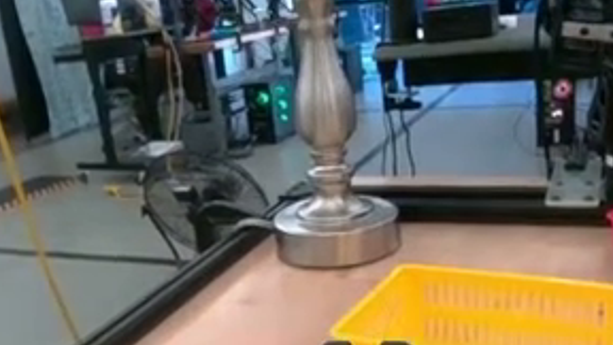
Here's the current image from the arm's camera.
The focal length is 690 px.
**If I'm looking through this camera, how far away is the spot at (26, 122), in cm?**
577 centimeters

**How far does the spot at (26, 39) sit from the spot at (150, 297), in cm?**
553 centimeters

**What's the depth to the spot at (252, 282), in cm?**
65 centimeters

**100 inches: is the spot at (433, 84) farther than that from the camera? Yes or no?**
No

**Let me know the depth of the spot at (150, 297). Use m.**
0.60 meters

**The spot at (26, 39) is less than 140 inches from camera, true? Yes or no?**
No

